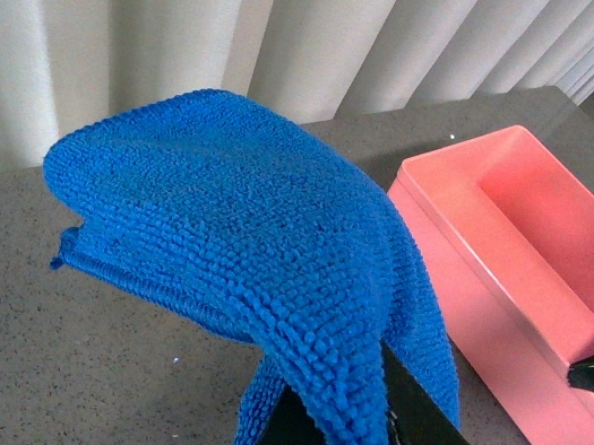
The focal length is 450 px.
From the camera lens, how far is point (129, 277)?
12.2cm

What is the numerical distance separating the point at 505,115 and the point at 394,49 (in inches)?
11.95

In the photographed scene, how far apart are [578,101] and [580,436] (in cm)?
75.6

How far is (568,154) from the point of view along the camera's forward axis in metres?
0.76

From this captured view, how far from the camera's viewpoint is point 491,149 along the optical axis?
0.54 metres

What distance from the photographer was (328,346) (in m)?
0.07

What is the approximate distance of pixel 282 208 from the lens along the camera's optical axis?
100 mm

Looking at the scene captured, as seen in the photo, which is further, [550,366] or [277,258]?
[550,366]

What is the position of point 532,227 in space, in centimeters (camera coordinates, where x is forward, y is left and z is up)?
(55.8, -29.2, -0.6)

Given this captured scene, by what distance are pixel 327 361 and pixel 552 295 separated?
553 millimetres

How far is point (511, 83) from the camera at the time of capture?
76.9cm

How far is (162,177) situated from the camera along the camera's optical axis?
4.60 inches

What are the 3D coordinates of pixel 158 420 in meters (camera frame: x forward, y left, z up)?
(0.334, 0.105, -0.151)

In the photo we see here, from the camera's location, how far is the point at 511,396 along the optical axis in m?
0.40

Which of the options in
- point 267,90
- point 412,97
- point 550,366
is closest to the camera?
point 550,366

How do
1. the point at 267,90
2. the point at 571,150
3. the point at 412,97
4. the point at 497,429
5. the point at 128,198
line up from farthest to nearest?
the point at 571,150, the point at 412,97, the point at 267,90, the point at 497,429, the point at 128,198

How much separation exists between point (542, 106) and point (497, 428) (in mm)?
647

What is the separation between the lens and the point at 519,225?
22.46 inches

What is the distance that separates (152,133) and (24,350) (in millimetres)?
273

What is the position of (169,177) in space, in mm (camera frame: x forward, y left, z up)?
(117, 33, 11)

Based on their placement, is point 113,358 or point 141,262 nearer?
point 141,262

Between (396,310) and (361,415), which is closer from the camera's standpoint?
(361,415)
